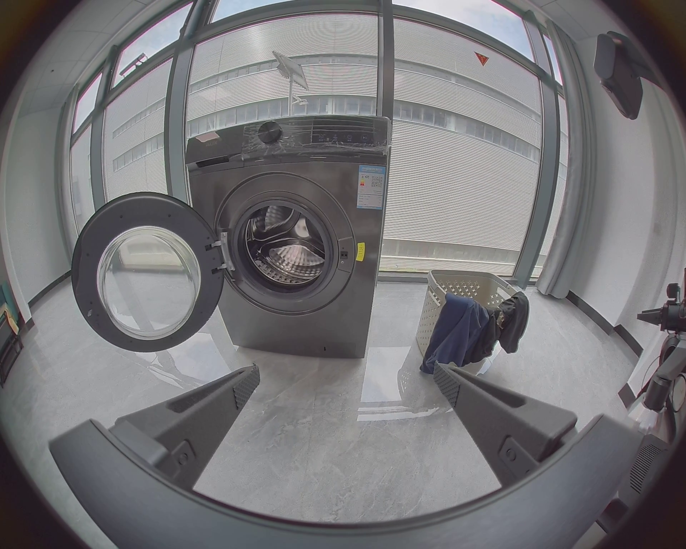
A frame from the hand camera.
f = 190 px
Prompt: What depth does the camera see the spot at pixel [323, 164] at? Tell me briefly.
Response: Somewhere near 41.5 centimeters.

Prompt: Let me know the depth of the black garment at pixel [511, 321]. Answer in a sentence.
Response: Its depth is about 51.9 centimeters.

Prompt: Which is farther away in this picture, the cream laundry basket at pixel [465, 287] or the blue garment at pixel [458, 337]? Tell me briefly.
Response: the cream laundry basket

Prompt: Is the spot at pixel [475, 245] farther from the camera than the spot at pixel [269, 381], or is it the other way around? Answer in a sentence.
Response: The spot at pixel [475, 245] lies farther out.

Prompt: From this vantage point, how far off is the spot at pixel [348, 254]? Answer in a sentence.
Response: It's about 52.7 centimeters away.

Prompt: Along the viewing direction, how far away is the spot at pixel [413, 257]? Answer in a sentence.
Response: That's 137.5 centimeters.

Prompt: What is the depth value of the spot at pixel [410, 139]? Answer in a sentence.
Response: Its depth is about 99.7 centimeters.

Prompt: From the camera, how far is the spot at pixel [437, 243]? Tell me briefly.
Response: Maybe 132.2 centimeters.

